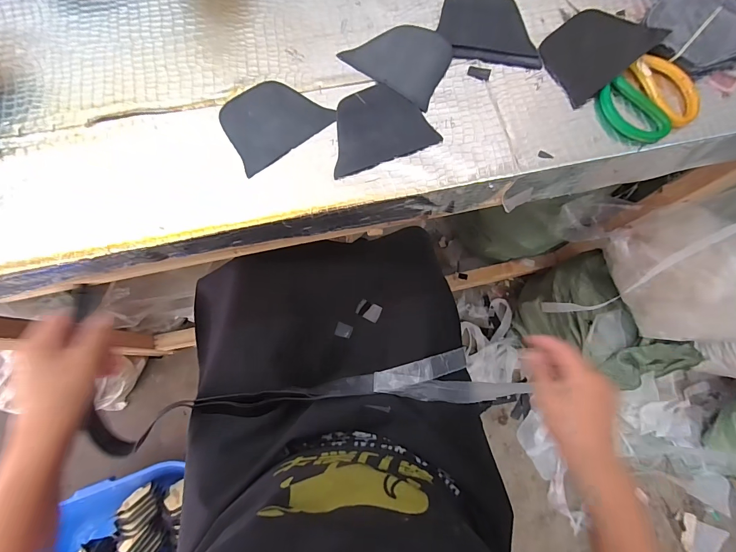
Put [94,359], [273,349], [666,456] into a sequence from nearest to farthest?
[94,359], [273,349], [666,456]

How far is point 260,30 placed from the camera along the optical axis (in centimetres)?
41.2

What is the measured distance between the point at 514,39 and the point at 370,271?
0.33 m

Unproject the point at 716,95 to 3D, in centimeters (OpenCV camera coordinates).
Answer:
(39.2, -20.3, 40.4)

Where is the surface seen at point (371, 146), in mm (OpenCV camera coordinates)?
(4, -135, 376)

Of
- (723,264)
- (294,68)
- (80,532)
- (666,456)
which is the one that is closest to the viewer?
(294,68)

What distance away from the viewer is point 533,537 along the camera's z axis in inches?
36.62

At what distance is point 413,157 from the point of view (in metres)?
0.38

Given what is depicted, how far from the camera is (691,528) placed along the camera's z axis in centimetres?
94.5

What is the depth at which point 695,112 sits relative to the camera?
0.39 m

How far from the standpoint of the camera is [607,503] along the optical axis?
0.32 meters

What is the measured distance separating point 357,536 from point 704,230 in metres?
0.71

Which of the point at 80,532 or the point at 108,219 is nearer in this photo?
the point at 108,219

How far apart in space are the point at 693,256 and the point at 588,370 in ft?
1.42

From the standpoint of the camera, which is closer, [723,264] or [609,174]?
[609,174]

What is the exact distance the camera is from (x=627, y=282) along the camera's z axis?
73.0cm

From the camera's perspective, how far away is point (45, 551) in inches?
12.01

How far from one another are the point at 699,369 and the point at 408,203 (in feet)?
3.73

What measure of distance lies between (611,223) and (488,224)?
0.25 metres

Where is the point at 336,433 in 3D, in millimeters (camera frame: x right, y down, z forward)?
(-39, 195, 440)

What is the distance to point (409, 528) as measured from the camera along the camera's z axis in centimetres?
26.2

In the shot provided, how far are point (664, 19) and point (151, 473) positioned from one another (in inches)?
48.09

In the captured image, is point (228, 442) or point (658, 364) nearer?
point (228, 442)
